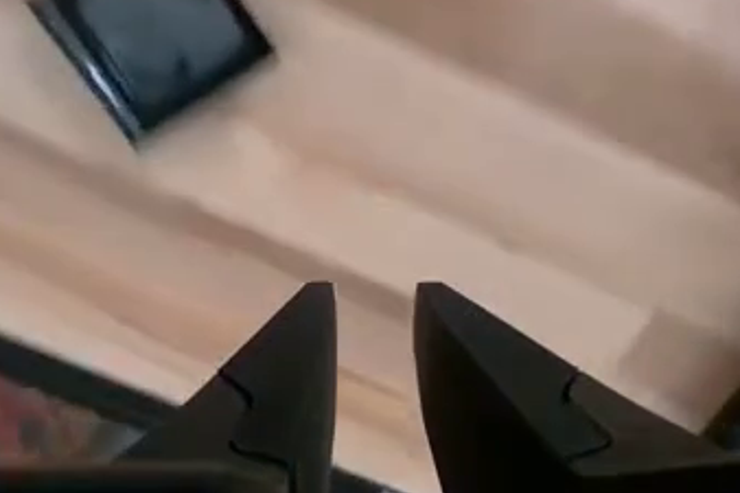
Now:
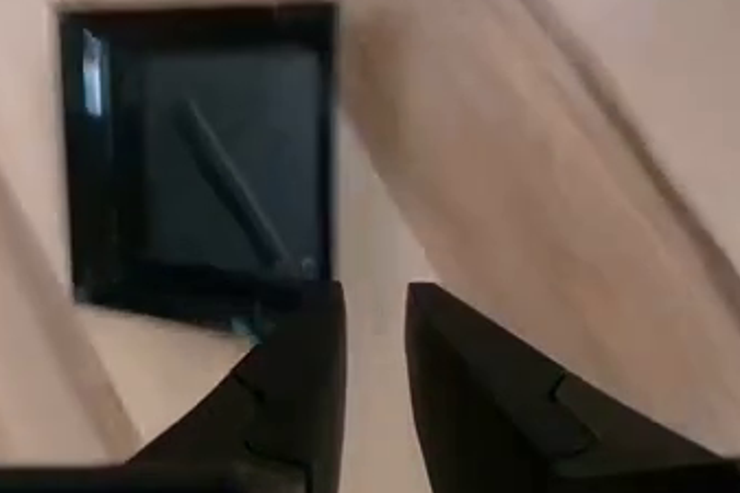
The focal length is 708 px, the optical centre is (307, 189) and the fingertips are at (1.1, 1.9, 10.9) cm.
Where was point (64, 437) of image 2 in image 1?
[181, 263]
